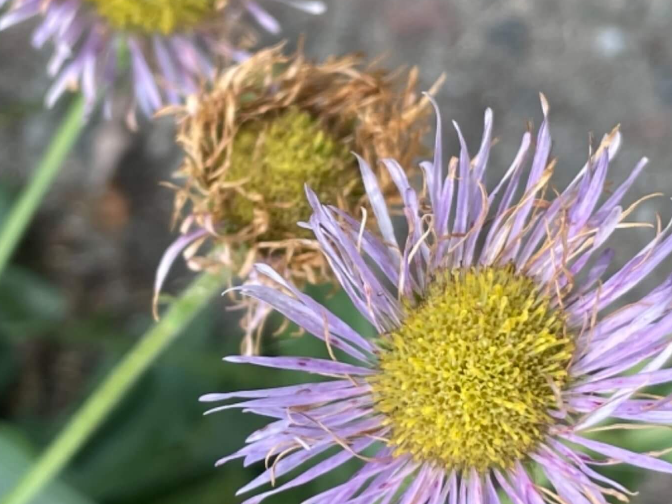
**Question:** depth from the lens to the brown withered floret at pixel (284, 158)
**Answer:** 5.0 inches

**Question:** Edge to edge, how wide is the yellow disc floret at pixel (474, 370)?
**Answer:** 0.6 inches

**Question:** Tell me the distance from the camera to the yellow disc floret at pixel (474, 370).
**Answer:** 4.7 inches

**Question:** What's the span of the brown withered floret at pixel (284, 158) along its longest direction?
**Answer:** 1.1 inches

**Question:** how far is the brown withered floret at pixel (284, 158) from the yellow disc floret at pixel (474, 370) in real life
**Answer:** 0.9 inches

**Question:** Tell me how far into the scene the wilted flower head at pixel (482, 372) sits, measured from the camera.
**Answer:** 4.7 inches

